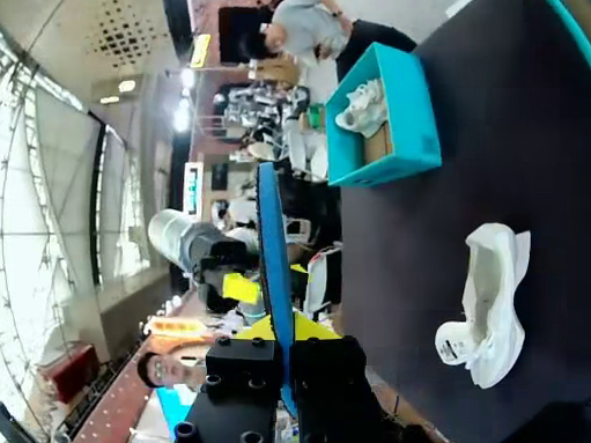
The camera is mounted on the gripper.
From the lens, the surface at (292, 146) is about 204.6 centimeters away.
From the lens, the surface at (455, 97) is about 38.6 centimeters away.
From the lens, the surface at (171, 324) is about 461.4 centimeters away.
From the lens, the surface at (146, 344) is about 388.5 centimeters away.
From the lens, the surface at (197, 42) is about 449.5 centimeters away.
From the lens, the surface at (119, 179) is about 507.5 centimeters away.
